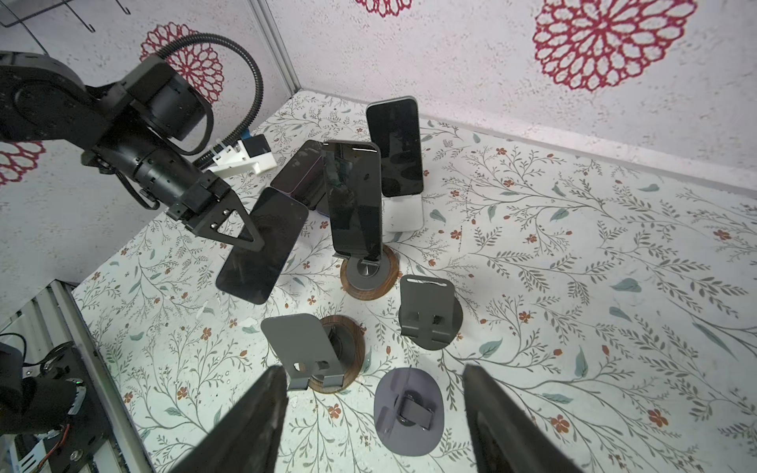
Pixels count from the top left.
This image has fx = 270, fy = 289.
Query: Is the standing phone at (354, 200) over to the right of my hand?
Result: No
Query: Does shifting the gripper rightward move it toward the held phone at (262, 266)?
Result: No
